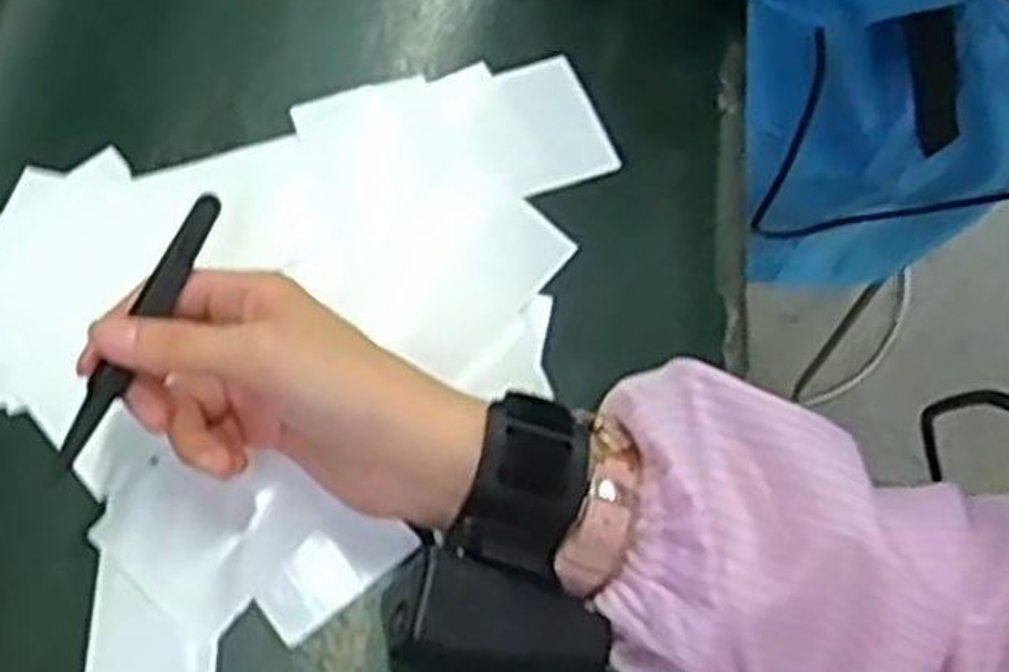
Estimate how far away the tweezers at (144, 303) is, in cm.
39.1
